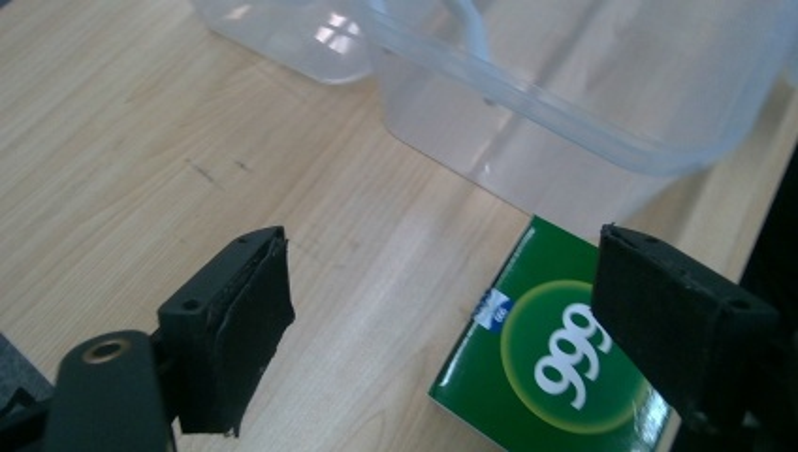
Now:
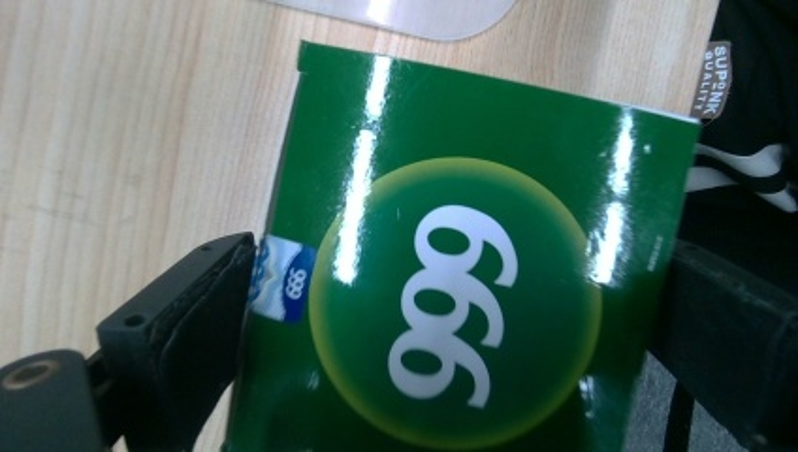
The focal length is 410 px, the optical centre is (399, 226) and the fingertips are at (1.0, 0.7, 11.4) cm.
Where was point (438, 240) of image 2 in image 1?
[574, 318]
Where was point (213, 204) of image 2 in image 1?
[397, 275]
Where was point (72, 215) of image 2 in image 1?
[308, 251]
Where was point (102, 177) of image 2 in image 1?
[336, 237]
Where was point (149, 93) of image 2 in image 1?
[385, 203]
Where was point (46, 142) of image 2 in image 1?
[314, 206]
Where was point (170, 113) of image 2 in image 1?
[391, 217]
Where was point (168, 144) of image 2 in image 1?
[384, 232]
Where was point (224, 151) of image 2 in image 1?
[416, 249]
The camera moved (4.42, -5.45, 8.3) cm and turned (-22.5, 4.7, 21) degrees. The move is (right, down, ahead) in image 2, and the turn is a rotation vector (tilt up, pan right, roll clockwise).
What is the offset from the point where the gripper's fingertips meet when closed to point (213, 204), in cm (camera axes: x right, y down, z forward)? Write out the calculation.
Match in image 1: (397, 275)
Lens distortion: small
Corrected for the turn = (397, 275) rotated by (22.5, -4.7, -21) degrees = (351, 118)
Parallax in x = 351 - 213 = 138 px
Pixels from centre = 351 - 399 = -48 px
Depth = (focal length * move right - pixels from centre * move ahead) / parallax = (410 * 4.42 - (-48) * 8.3) / 138 = (1812.2 - (-398.4)) / 138 = 2210.6 / 138 = 16.0 cm
Right of the camera = (x - centre x) * depth / focal length = (213 - 399) * 16.0 / 410 = -7.3 cm
Down from the camera = (y - centre y) * depth / focal length = (204 - 226) * 16.0 / 410 = -0.9 cm
From the fingertips = (right, down, depth) - fingertips = (-7.3, -0.9, 16.0) - (1.0, 0.7, 11.4) = (-8.3, -1.6, 4.6) cm
Between the fingers? no
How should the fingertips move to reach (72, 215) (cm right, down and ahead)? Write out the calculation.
Match in image 1: (308, 251)
Lens distortion: small
Corrected for the turn = (308, 251) rotated by (22.5, -4.7, -21) degrees = (254, 128)
Parallax in x = 254 - 72 = 182 px
Pixels from centre = 254 - 399 = -145 px
Depth = (focal length * move right - pixels from centre * move ahead) / parallax = (410 * 4.42 - (-145) * 8.3) / 182 = (1812.2 - (-1203.5)) / 182 = 3015.7 / 182 = 16.6 cm
Right of the camera = (x - centre x) * depth / focal length = (72 - 399) * 16.6 / 410 = -13.2 cm
Down from the camera = (y - centre y) * depth / focal length = (215 - 226) * 16.6 / 410 = -0.4 cm
From the fingertips = (right, down, depth) - fingertips = (-13.2, -0.4, 16.6) - (1.0, 0.7, 11.4) = (-14.2, -1.1, 5.2) cm
Between the fingers? no
